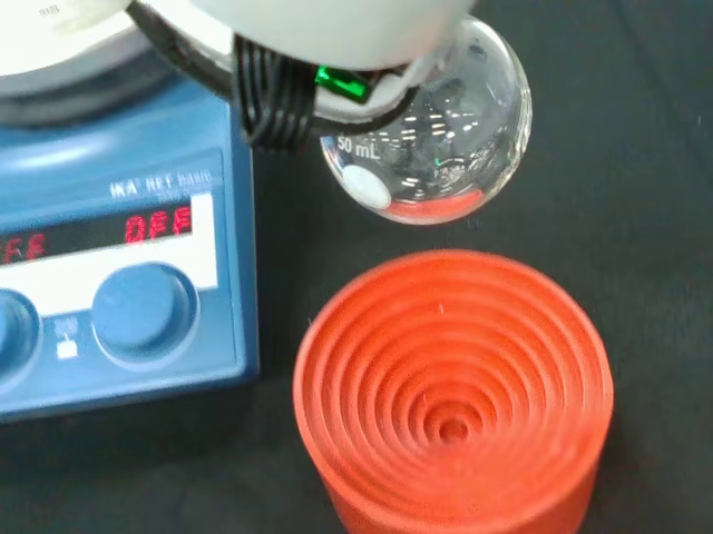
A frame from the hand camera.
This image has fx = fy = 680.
In this picture, how far from the camera is point <40, 470>?
=> 274 mm
If I'm looking through this camera, how far away is point <685, 284>?
=> 255 mm
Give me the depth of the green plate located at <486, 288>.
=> Can't see any green plate
Need depth of the blue heater located at <111, 260> from the camera.
=> 265 mm
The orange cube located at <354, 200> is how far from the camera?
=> Not found
